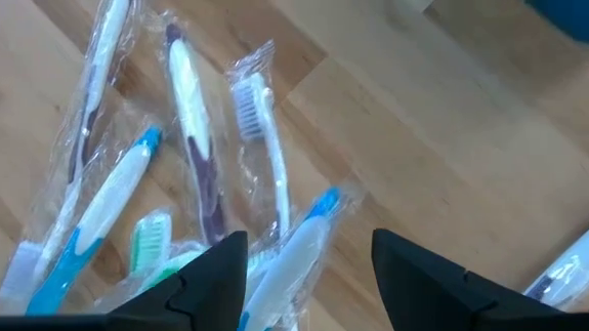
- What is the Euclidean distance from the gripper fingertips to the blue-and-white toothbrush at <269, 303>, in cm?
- 3.3 cm.
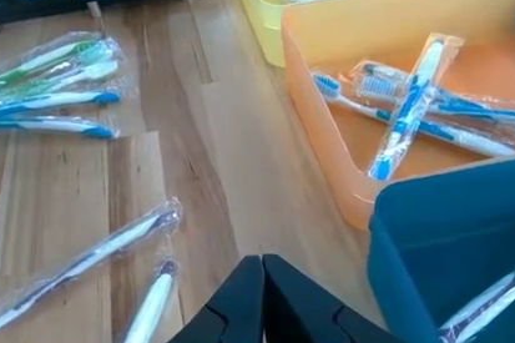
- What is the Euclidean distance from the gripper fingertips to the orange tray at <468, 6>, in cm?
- 36.8 cm.
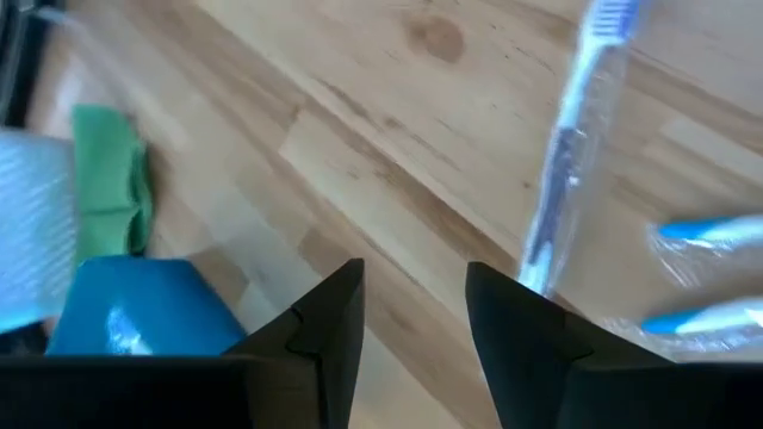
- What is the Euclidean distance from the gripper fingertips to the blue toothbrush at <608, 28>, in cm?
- 13.1 cm.
